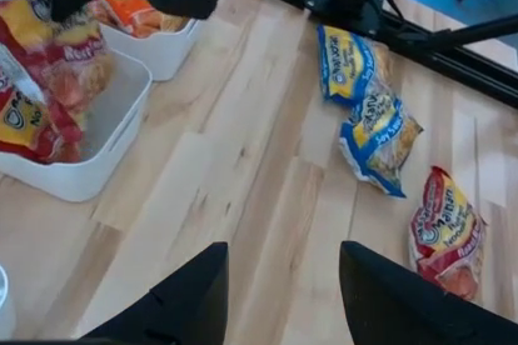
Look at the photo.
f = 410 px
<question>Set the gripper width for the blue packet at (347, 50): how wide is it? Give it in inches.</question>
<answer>About 3.0 inches, judging by the image.</answer>
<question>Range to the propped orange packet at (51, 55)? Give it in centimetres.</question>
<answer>The camera is 29.8 centimetres from the propped orange packet at (51, 55).</answer>
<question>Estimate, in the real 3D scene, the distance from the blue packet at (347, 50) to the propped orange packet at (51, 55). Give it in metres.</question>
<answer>About 0.407 metres.</answer>
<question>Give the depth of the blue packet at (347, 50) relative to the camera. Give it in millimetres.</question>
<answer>570 millimetres, roughly.</answer>
